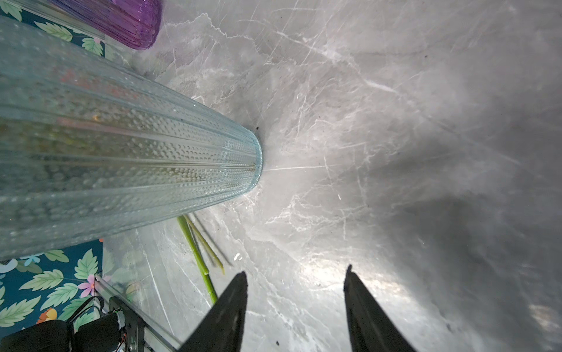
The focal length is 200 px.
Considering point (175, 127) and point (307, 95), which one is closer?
point (175, 127)

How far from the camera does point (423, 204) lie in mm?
115

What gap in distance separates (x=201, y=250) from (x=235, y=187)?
0.133 metres

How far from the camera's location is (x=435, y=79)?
0.114m

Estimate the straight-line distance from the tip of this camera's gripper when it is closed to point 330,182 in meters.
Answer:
0.076

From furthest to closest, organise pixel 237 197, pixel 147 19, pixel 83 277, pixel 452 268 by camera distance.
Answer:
pixel 83 277
pixel 147 19
pixel 237 197
pixel 452 268

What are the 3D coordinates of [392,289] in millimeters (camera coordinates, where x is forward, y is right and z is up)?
(123, 61, -70)

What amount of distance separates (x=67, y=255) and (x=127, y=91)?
0.778 meters

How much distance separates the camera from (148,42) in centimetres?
37.1

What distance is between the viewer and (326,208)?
0.152m

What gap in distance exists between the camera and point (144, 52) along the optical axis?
40.7 cm

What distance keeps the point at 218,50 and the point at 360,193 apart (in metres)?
0.236

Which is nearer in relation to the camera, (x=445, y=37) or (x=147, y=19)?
(x=445, y=37)

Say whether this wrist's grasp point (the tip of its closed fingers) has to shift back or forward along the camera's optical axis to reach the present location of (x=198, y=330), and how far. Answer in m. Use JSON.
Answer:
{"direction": "back", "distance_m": 0.034}

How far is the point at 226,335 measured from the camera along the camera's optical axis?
6.9cm

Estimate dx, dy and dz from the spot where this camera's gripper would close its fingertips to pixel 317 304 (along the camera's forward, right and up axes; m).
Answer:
(0.059, 0.020, -0.048)

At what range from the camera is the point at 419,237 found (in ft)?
0.381

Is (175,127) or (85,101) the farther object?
(175,127)

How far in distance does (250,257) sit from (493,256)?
18.0cm

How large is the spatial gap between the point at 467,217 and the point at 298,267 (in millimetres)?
119

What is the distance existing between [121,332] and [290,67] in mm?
547

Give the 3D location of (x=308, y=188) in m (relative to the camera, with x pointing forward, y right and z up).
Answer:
(0.162, 0.012, -0.014)

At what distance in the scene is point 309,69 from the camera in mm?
165

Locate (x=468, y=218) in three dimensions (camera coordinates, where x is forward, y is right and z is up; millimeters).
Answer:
(103, 91, -24)

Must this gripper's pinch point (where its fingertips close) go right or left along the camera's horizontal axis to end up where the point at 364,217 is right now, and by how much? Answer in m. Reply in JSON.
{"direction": "right", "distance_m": 0.049}

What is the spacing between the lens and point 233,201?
219mm

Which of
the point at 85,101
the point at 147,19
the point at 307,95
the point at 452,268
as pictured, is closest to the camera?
the point at 85,101
